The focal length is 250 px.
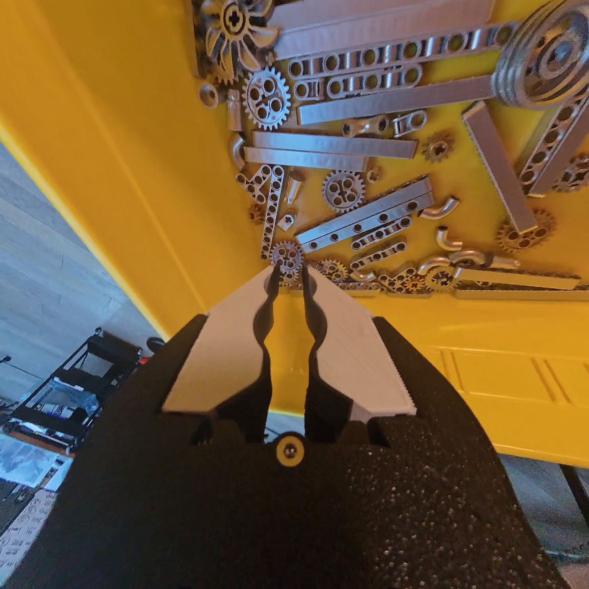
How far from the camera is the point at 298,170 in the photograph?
5.72 inches

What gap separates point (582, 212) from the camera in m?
0.13

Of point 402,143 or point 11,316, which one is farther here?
point 11,316

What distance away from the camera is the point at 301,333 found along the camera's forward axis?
18.6cm

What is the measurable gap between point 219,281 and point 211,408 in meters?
0.09

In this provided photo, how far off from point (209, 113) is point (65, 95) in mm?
69

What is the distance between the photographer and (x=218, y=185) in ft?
0.46

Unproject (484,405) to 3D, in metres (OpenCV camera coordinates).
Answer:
(0.101, 0.059, 0.132)

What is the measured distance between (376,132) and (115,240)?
0.403 ft

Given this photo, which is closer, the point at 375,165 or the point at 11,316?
the point at 375,165

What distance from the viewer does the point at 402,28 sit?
9.6 cm

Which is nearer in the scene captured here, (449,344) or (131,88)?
(131,88)

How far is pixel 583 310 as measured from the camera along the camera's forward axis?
6.11 inches

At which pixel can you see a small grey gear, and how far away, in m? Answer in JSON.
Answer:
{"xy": [286, 255], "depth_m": 0.185}

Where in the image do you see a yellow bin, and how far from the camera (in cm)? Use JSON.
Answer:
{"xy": [159, 178], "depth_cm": 10.4}

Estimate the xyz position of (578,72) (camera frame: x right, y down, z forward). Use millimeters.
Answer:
(105, -82, 91)

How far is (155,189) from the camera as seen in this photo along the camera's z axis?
0.10 metres

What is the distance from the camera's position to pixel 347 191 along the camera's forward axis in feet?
0.47

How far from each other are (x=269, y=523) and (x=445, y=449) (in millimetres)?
41

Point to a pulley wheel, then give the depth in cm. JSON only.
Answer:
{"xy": [548, 60], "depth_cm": 9.0}
